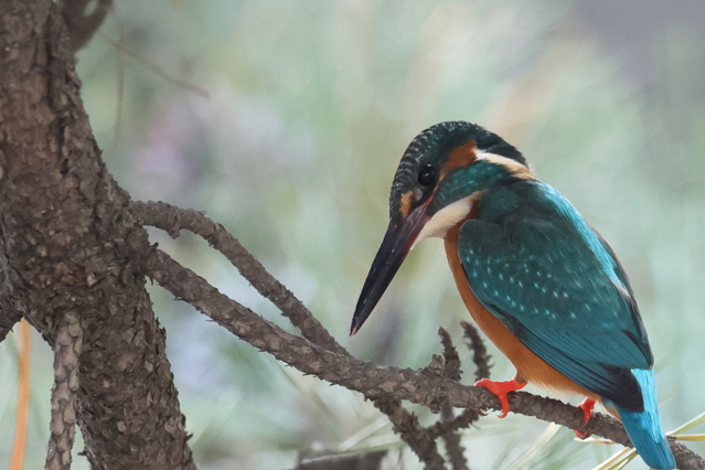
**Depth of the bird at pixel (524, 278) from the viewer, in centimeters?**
45.9 cm

